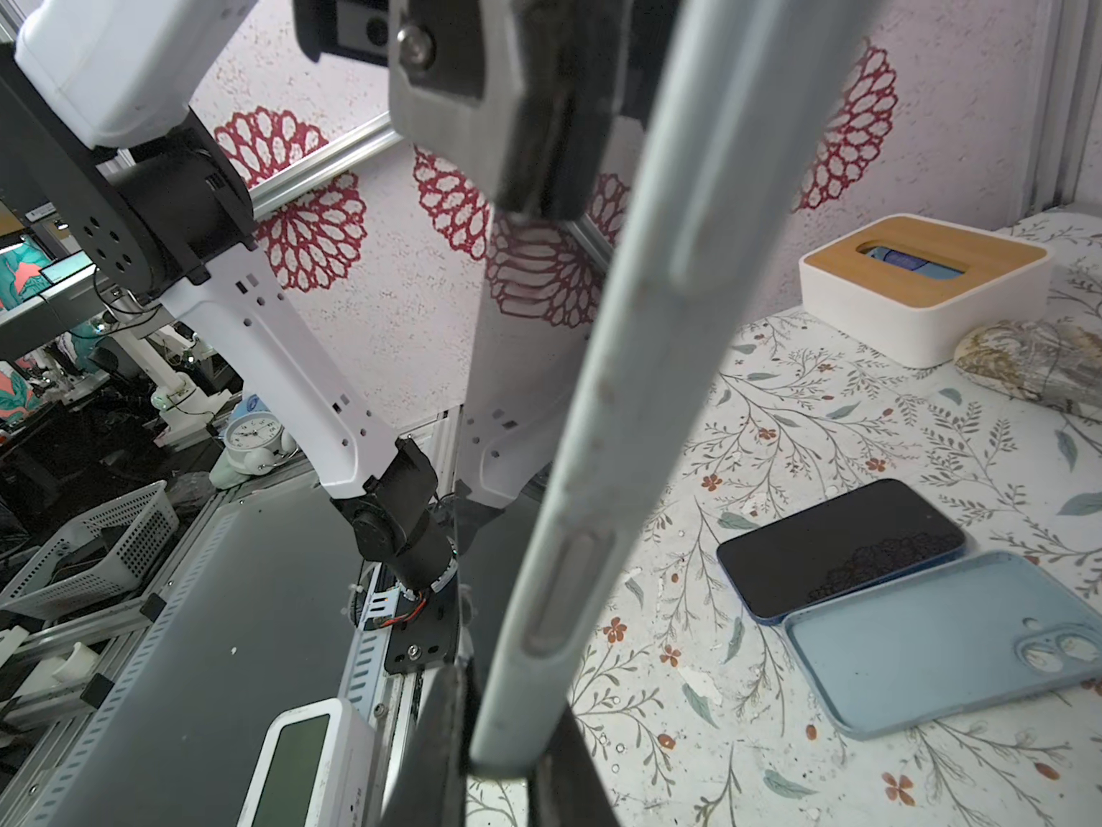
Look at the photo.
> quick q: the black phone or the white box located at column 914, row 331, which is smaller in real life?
black phone
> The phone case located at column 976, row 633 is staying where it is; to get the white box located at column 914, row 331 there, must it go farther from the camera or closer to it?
closer
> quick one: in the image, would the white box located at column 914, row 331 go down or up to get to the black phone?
down
